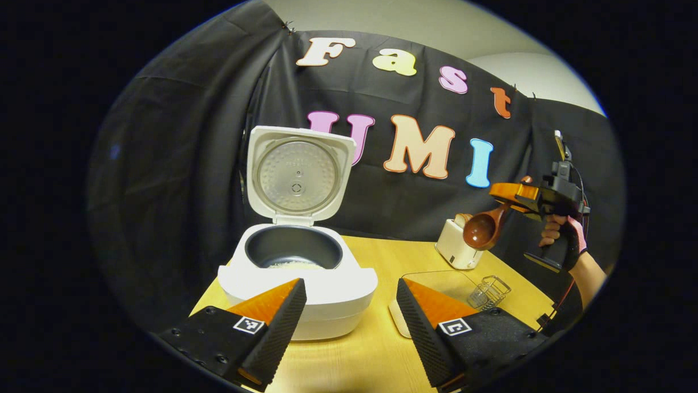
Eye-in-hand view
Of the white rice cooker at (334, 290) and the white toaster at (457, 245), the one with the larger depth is the white toaster.
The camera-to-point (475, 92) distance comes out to 66.2 cm.
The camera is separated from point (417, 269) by 55.5 cm.
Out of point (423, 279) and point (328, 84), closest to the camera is point (423, 279).
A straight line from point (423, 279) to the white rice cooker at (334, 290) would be 42.0 cm long.
